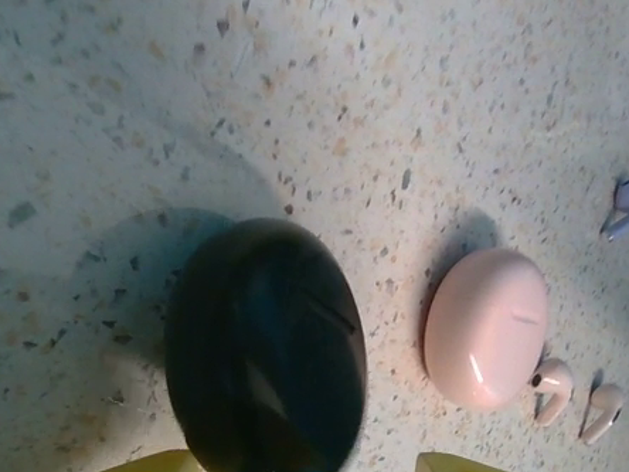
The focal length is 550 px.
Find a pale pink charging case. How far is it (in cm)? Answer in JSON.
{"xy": [486, 326], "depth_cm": 15.0}
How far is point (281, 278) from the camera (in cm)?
8.6
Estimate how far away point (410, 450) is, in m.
0.169
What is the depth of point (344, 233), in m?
0.133
